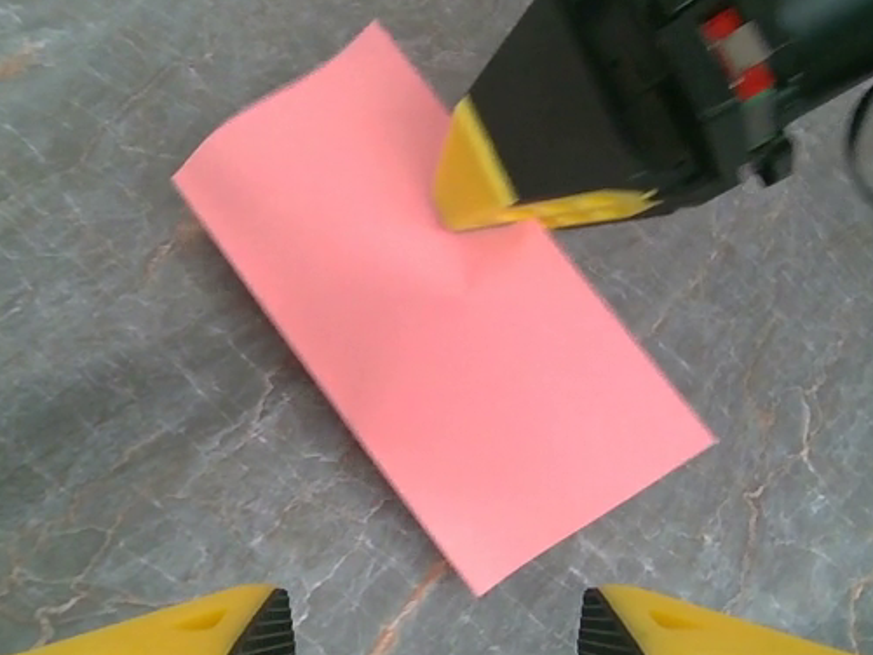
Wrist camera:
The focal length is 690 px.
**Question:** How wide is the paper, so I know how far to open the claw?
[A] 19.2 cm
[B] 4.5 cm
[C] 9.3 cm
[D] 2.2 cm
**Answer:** C

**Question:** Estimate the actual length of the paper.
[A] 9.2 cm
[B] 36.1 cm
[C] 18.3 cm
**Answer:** C

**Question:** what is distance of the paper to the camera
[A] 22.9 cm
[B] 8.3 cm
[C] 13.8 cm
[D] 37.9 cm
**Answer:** A

